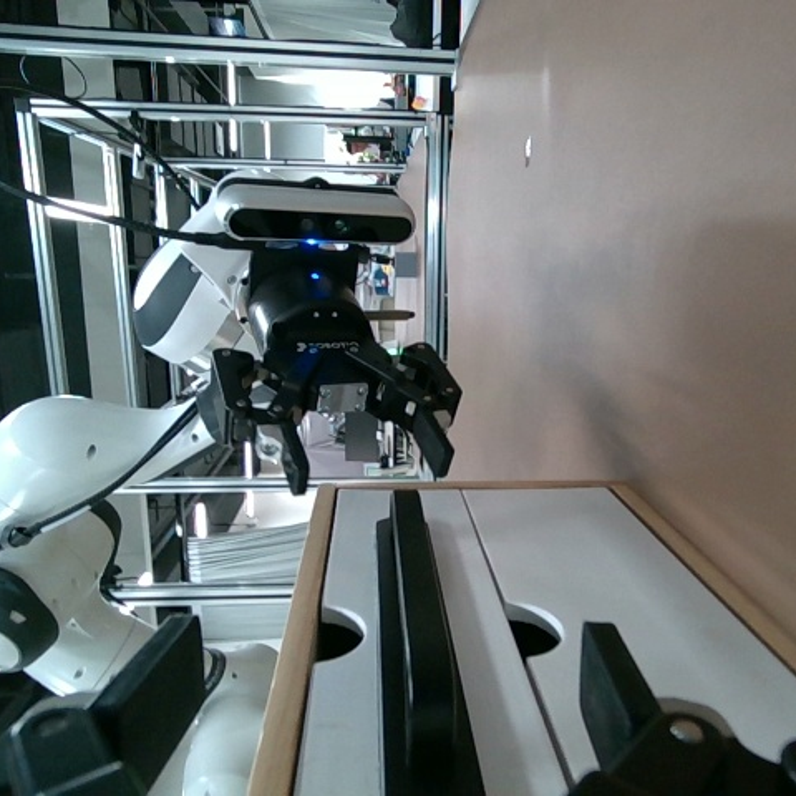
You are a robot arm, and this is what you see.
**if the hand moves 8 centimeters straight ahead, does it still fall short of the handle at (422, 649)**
No.

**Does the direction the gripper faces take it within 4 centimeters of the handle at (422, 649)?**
Yes.

